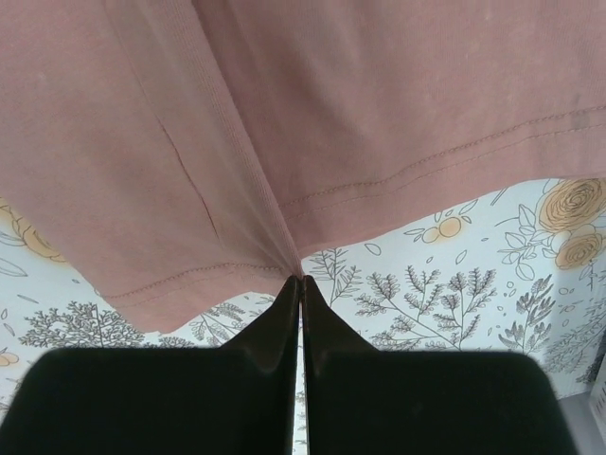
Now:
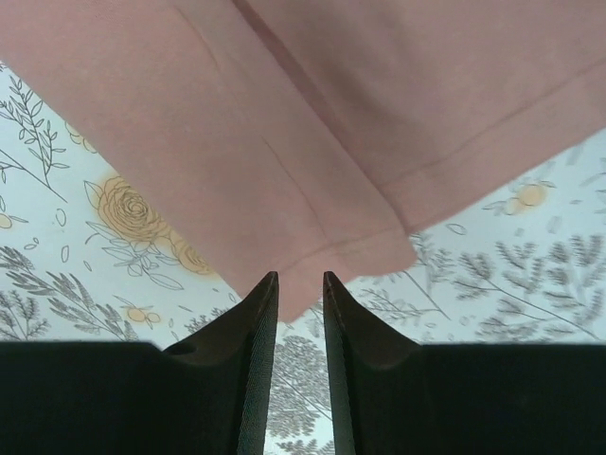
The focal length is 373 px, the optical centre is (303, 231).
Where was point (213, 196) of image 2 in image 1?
[85, 168]
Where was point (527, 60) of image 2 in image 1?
[489, 93]
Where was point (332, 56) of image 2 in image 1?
[282, 24]
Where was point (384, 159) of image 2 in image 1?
[317, 165]
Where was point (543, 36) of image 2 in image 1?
[511, 72]
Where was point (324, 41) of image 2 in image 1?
[275, 0]
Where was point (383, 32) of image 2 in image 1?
[351, 13]
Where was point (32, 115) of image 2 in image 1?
out of view
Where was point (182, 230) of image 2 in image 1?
[31, 205]
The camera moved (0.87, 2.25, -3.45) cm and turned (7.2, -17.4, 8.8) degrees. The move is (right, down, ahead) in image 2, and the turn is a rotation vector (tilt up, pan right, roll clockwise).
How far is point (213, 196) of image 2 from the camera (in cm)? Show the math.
Same point in image 1: (85, 168)
Lens distortion: small
Corrected for the turn = (85, 168) rotated by (-7.2, 17.4, -8.8) degrees = (216, 242)
Shift in y = 242 - 196 = 46 px
Pixels from centre = 242 - 231 = 11 px
Depth = (focal length * move down - pixels from centre * move ahead) / shift = (373 * 2.25 - 11 * (-3.45)) / 46 = (839.25 - (-37.95)) / 46 = 877.2 / 46 = 19.1 cm
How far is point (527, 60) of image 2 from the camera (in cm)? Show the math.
Same point in image 1: (489, 93)
Lens distortion: small
Corrected for the turn = (489, 93) rotated by (-7.2, 17.4, -8.8) degrees = (620, 80)
Shift in x = 620 - 527 = 93 px
Pixels from centre = 620 - 303 = 317 px
Depth = (focal length * move right - pixels from centre * move ahead) / shift = (373 * 0.87 - 317 * (-3.45)) / 93 = (324.51 - (-1093.65)) / 93 = 1418.16 / 93 = 15.2 cm
